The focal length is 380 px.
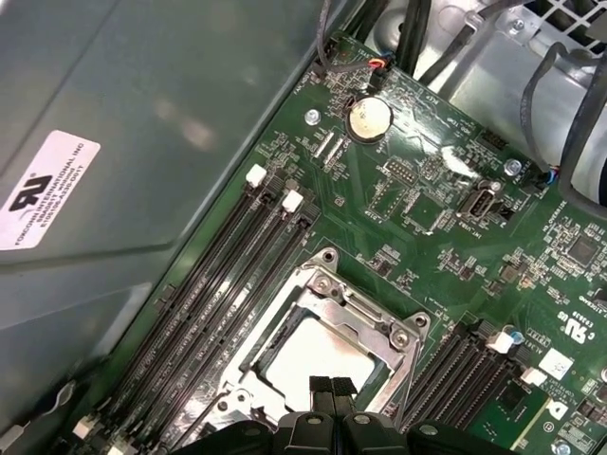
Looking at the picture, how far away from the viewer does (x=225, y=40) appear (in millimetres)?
108

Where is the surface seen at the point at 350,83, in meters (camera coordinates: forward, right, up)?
(0.185, 0.024, 0.074)

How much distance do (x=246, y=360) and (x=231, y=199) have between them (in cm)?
8.1

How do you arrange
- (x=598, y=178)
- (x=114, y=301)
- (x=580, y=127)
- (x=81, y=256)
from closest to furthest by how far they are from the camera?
(x=81, y=256)
(x=580, y=127)
(x=114, y=301)
(x=598, y=178)

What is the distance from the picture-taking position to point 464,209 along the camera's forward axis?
179mm

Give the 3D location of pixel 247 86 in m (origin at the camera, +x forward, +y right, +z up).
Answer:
(0.143, -0.021, 0.056)

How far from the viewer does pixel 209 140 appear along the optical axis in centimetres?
14.3

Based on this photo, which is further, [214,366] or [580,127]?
[214,366]

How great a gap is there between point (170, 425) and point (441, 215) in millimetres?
175

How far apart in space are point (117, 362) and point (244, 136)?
0.439 feet

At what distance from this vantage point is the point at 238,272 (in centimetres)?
18.8

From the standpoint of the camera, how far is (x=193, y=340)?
0.621 feet

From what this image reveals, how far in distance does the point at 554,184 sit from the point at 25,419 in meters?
0.27

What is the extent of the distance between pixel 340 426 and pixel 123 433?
0.13m

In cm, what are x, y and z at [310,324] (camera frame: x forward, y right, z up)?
(18.1, 0.4, -4.4)

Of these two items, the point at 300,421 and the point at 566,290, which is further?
the point at 566,290

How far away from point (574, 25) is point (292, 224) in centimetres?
16.5

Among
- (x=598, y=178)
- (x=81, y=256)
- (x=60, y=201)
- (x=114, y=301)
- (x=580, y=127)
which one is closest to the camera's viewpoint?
(x=60, y=201)

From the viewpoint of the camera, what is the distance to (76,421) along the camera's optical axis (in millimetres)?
196

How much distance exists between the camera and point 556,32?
0.617 ft

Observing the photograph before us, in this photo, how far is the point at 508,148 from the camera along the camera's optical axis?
18.2 centimetres

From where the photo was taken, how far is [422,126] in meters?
0.18
